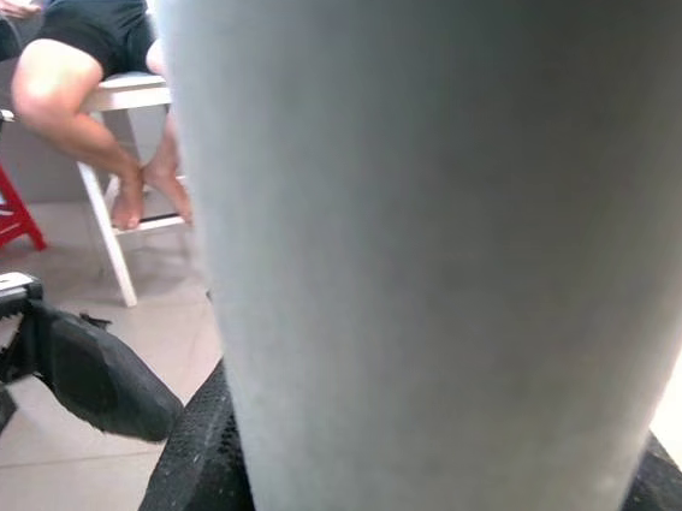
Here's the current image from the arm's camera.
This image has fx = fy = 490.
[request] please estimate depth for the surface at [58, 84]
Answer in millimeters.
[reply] Looking through the camera, the surface at [58, 84] is about 949 mm away.
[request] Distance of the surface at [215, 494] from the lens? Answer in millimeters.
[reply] The depth of the surface at [215, 494] is 61 mm.
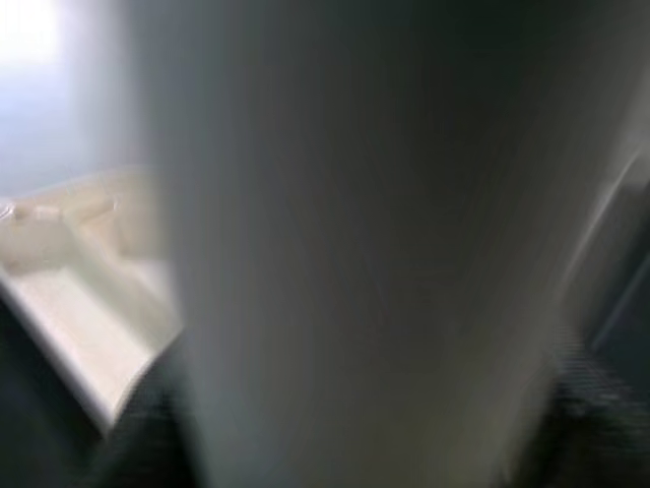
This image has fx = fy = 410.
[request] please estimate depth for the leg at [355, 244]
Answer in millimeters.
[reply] Looking through the camera, the leg at [355, 244] is about 49 mm away.
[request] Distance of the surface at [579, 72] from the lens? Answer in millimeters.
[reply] The depth of the surface at [579, 72] is 48 mm.
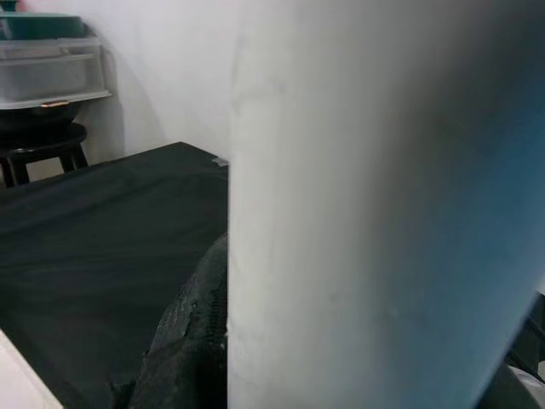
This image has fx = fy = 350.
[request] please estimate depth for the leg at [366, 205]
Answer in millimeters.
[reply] Looking through the camera, the leg at [366, 205] is about 51 mm away.
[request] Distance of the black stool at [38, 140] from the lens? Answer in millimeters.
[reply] The depth of the black stool at [38, 140] is 863 mm.
